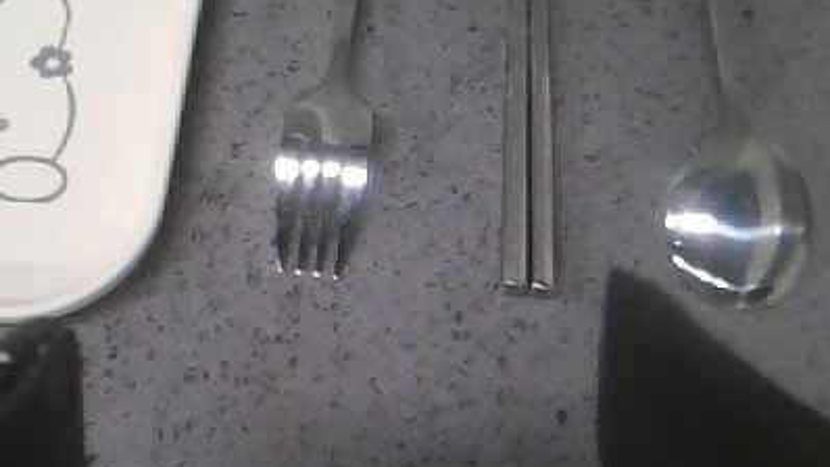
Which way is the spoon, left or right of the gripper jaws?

right

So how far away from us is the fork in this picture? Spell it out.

twenty-eight centimetres

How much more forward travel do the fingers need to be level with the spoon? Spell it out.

fifteen centimetres

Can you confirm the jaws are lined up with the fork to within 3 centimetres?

no

